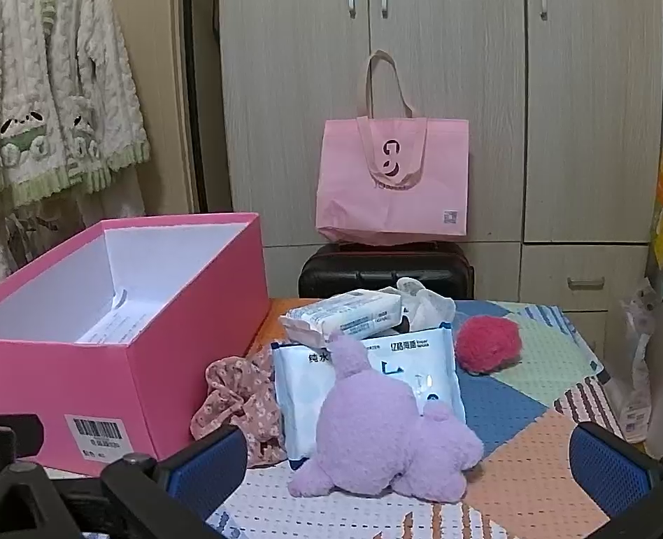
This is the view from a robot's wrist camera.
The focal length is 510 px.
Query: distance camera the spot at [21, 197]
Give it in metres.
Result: 0.983 meters.
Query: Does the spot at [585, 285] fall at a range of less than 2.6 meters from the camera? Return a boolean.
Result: True
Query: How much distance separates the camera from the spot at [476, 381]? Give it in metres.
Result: 0.418 meters.
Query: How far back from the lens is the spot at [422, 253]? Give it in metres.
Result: 1.085 meters.
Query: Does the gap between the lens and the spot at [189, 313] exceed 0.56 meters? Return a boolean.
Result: False
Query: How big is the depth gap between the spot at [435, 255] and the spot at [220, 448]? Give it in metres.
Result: 0.954 meters.
